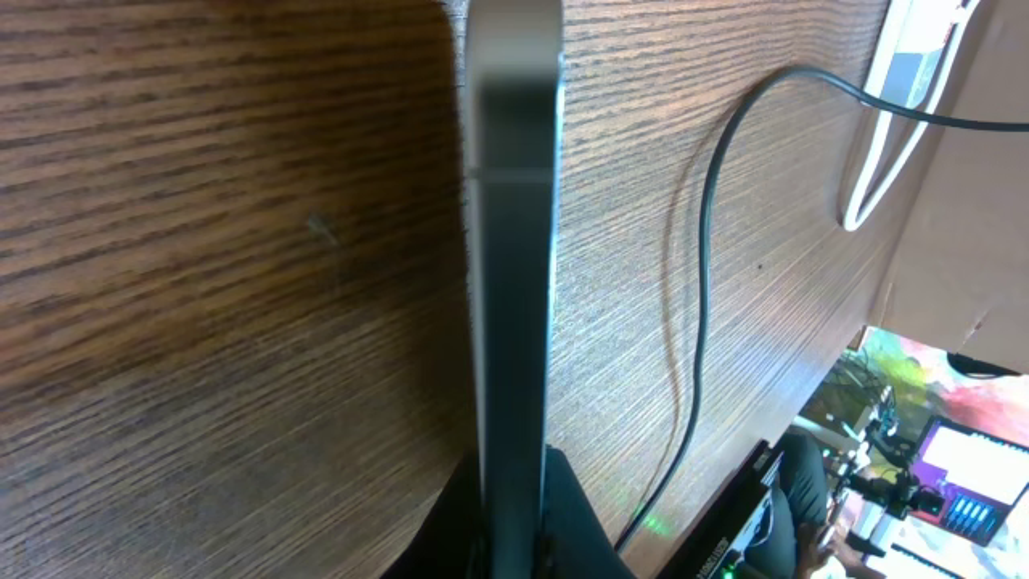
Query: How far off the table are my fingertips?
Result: 4.1 cm.
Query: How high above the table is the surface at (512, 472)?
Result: 5.4 cm.
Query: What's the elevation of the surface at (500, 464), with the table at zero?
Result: 5.3 cm.
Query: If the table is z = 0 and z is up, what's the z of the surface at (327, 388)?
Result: 0.0 cm.
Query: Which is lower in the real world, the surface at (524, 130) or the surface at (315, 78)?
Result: The surface at (315, 78).
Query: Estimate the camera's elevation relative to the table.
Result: 8.8 cm.
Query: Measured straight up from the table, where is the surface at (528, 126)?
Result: 5.4 cm.
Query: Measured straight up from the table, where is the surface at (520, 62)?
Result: 5.3 cm.
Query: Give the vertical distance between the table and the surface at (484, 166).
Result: 5.2 cm.
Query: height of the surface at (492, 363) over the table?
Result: 5.2 cm.
